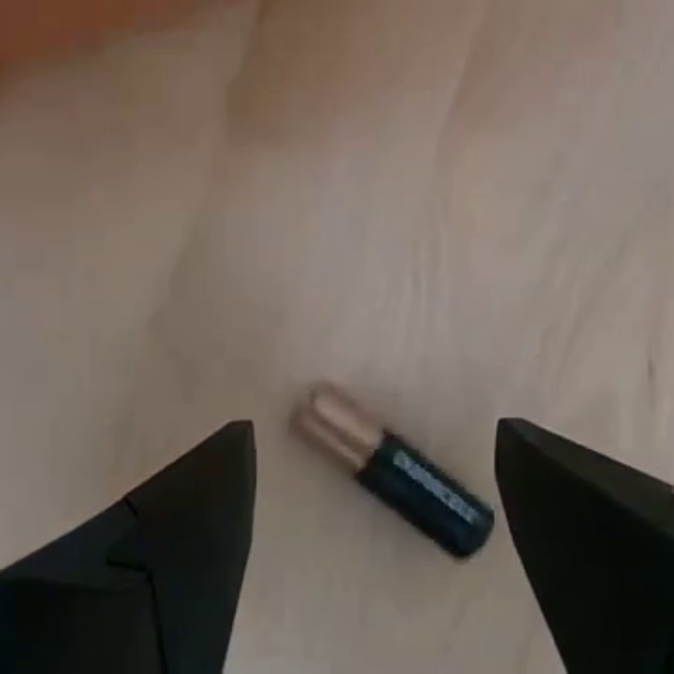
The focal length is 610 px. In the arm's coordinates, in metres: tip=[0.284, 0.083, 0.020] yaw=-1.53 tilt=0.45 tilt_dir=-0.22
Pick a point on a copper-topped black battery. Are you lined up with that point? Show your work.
Copper-topped black battery: pixel (392, 467)
Going straight down, the gripper lands at: (355, 434)
Gap right in the picture ≈ 0.007 m
Gap up in the picture ≈ -0.006 m
Picture right, in the arm's axes = (cos(yaw), sin(yaw)) = (cos(-1.53), sin(-1.53)) = (0.041, -0.999)
Picture up, in the arm's axes = (-sin(yaw), cos(yaw)) = (0.999, 0.041)
Move = gap right * picture right + gap up * picture up = 0.007 * (0.041, -0.999) + (-0.006) * (0.999, 0.041) = (-0.006, -0.007) m
Goal = tip + move = (0.284, 0.083) + (-0.006, -0.007) = (0.278, 0.076) m
Distance to move = sqrt((-0.006)^2 + (-0.007)^2) = 0.009 m
Lined up (within 0.02 m)? 0.009 < 0.02, so yes
